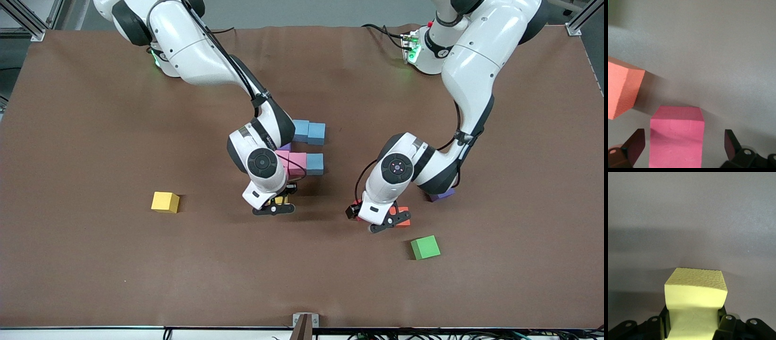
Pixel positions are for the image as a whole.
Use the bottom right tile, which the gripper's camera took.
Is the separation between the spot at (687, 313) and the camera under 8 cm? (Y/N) N
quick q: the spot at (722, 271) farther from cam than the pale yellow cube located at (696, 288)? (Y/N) Y
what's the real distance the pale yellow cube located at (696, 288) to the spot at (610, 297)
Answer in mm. approx. 147 mm
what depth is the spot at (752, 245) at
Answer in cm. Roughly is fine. approx. 17 cm
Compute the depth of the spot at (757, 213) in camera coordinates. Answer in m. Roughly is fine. approx. 0.17 m
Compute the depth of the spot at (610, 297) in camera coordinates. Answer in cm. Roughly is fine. approx. 21 cm
